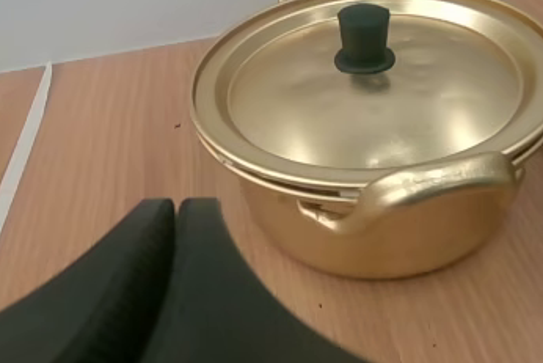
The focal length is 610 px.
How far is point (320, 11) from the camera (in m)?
0.346
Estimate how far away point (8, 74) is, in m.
0.499
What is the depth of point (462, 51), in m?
0.282
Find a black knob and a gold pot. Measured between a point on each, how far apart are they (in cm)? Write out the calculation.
Black knob: pixel (366, 36), depth ~ 26.8 cm
Gold pot: pixel (382, 131), depth ~ 24.5 cm
Difference in the image plane ~ 4.0 cm
Depth difference = 26.8 - 24.5 = 2.3 cm
Total distance = sqrt(difference in the image plane**2 + depth difference**2) = sqrt(4.0**2 + 2.3**2) = 4.6 cm
